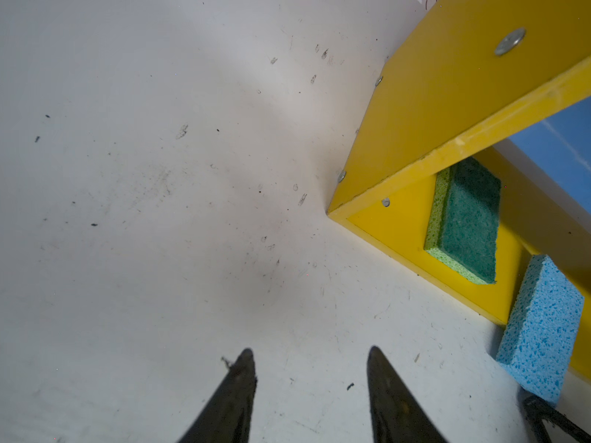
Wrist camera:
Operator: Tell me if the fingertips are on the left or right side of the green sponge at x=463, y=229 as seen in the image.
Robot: left
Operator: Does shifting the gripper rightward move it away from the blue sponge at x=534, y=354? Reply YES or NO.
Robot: NO
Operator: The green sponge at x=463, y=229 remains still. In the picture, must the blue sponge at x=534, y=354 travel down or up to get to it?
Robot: up
